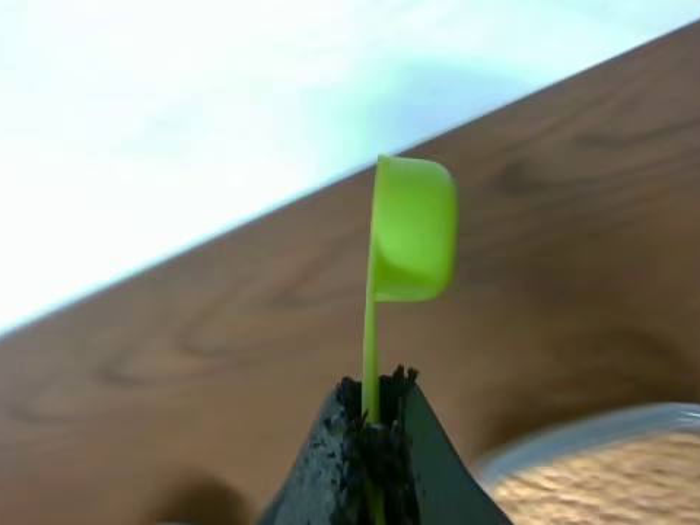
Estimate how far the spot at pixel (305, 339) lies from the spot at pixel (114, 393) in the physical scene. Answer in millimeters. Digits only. 201
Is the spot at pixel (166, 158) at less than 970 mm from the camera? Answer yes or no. yes
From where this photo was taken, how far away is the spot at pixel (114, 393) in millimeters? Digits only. 458
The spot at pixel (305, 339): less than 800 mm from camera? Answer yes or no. yes
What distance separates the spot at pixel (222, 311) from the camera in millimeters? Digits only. 457
